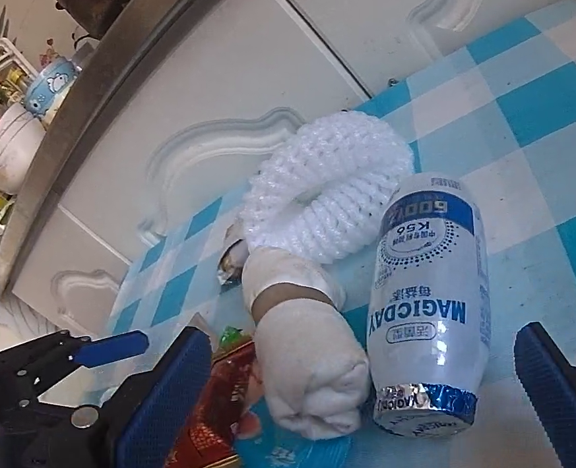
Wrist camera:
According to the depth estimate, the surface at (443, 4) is 10.7 inches from the camera.
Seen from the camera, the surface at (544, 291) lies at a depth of 4.9 inches.
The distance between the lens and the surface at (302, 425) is 5.3 inches.
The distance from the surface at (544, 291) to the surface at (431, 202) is 2.1 inches.
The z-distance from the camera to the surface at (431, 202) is 5.7 inches.
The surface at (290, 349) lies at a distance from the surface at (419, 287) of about 1.9 inches.
